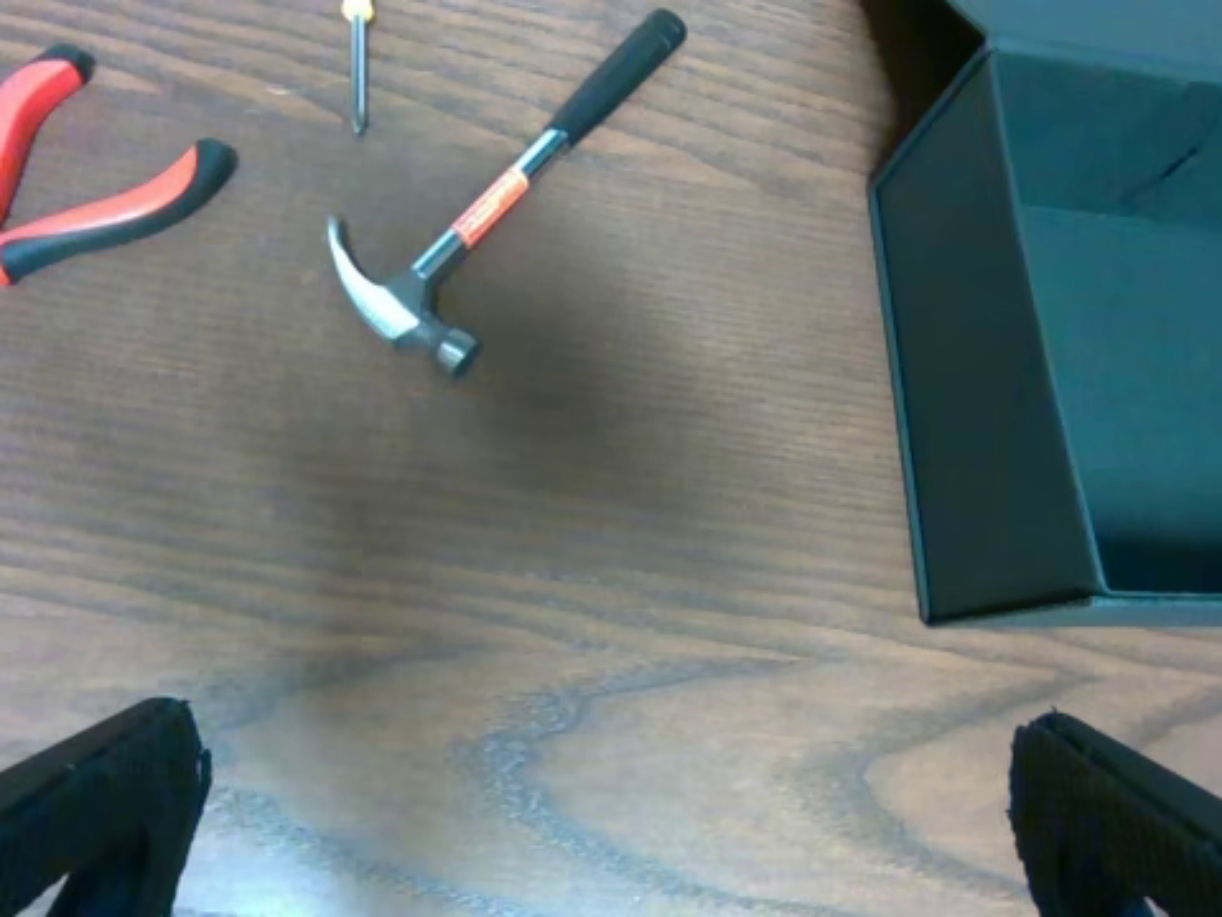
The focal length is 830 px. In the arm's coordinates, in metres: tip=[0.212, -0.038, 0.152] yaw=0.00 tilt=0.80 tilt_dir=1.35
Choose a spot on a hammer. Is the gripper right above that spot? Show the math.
Hammer: at (398, 304)
Spot straight below the gripper: (488, 740)
Error right in the picture ≈ -0.038 m
Error up in the picture ≈ 0.135 m
Picture right, in the arm's axes = (cos(yaw), sin(yaw)) = (cos(0.00), sin(0.00)) = (1.000, 0.000)
Picture up, in the arm's axes = (-sin(yaw), cos(yaw)) = (0.000, 1.000)
Move = error right * picture right + error up * picture up = -0.038 * (1.000, 0.000) + 0.135 * (0.000, 1.000) = (-0.038, 0.135) m
New position = tip + move = (0.212, -0.038) + (-0.038, 0.135) = (0.174, 0.097) m
Length of the move = sqrt((-0.038)^2 + 0.135^2) = 0.140 m
Lined up (within 0.02 m)? 0.140 >= 0.02, so no
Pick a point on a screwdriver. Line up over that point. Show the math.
Screwdriver: at (360, 59)
Spot straight below the gripper: (488, 740)
Error right in the picture ≈ -0.061 m
Error up in the picture ≈ 0.238 m
Picture right, in the arm's axes = (cos(yaw), sin(yaw)) = (cos(0.00), sin(0.00)) = (1.000, 0.000)
Picture up, in the arm's axes = (-sin(yaw), cos(yaw)) = (0.000, 1.000)
Move = error right * picture right + error up * picture up = -0.061 * (1.000, 0.000) + 0.238 * (0.000, 1.000) = (-0.061, 0.238) m
New position = tip + move = (0.212, -0.038) + (-0.061, 0.238) = (0.151, 0.200) m
Length of the move = sqrt((-0.061)^2 + 0.238^2) = 0.246 m
Lined up before the move (within 0.02 m)? 0.246 >= 0.02, so no
